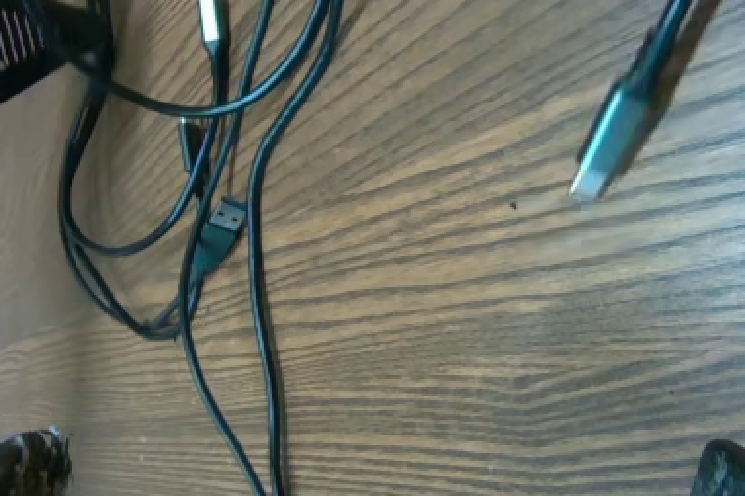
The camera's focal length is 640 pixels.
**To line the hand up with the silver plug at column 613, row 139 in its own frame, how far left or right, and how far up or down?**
right: 2 in, up: 1 in

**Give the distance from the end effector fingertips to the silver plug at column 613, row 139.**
around 4 in

